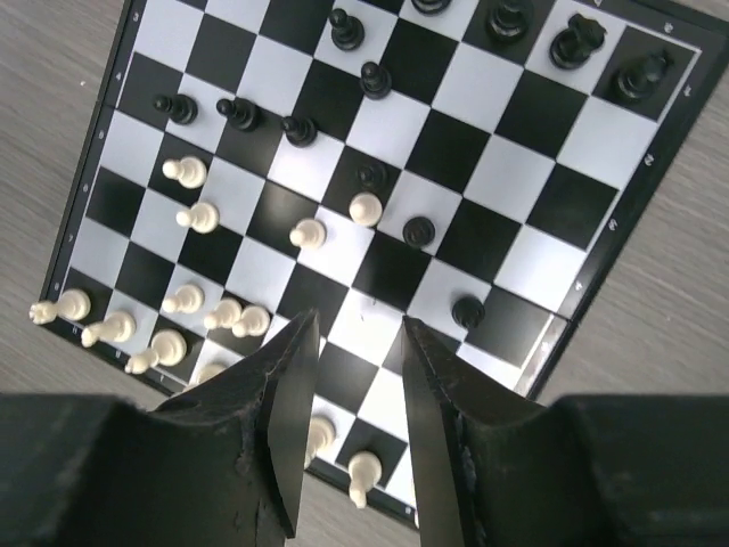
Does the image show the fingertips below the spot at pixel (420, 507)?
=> Nope
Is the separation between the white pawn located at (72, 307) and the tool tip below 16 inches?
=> Yep
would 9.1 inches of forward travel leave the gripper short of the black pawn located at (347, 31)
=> Nope
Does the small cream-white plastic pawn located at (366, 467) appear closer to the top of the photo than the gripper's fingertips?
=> Nope
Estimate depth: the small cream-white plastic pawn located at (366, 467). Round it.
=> Roughly 9 inches
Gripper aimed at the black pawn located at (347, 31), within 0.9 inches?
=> Nope
